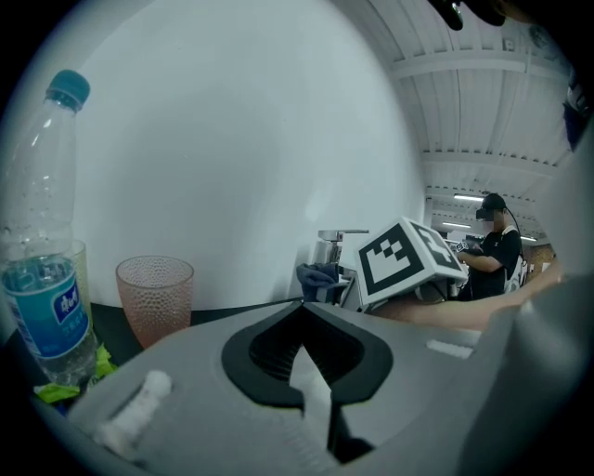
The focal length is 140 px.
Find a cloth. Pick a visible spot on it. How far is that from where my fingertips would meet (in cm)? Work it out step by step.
Where the fingertips would meet: at (308, 300), depth ≈ 11.0 cm
Cloth: at (314, 276), depth ≈ 24.6 cm
Ahead = object depth - fingertip depth = 24.6 - 11.0 = 13.6 cm
Right of the fingertips ≈ 2.0 cm
Down from the fingertips ≈ 2.0 cm
Straight-line distance = √(ahead² + right² + down²) = √(13.6² + 2.0² + 2.0²) = 13.9 cm
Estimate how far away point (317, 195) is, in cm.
34.0
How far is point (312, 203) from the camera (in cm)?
33.0
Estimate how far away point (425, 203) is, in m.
3.607
